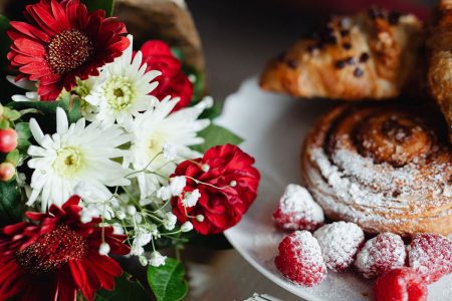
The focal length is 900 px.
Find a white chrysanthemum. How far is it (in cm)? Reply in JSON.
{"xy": [74, 159], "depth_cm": 39.2}
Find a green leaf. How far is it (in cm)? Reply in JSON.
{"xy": [216, 137], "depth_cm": 46.3}
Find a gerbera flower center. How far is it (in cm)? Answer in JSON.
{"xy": [52, 251], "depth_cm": 38.0}
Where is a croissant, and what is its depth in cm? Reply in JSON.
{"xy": [353, 58], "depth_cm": 47.4}
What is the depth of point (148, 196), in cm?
40.6
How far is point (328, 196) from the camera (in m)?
0.44
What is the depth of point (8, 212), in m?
0.39
